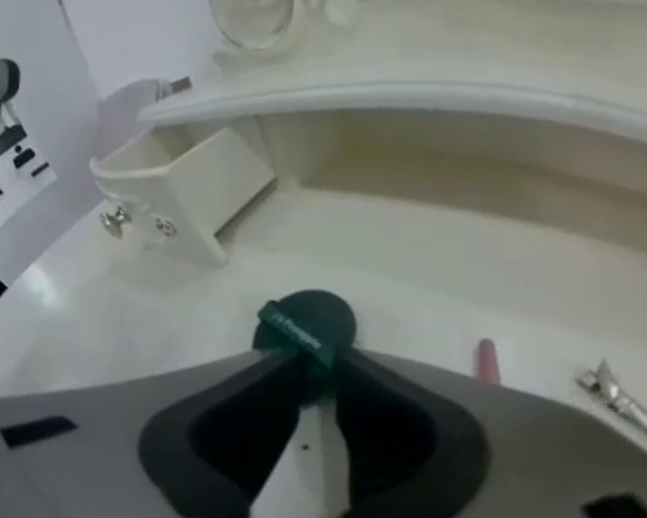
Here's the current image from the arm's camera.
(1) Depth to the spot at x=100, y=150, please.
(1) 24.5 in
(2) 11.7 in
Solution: 1
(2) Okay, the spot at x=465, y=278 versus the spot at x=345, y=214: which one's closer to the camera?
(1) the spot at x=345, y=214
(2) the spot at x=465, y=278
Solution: 2
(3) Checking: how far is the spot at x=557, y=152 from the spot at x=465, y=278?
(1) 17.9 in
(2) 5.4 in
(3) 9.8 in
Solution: 2
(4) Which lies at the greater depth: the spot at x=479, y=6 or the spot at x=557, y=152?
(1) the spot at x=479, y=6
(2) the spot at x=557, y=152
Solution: 2
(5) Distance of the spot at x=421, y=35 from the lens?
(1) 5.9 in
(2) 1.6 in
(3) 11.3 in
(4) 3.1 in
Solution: 1
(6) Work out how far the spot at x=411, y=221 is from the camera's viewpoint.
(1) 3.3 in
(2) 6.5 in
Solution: 2
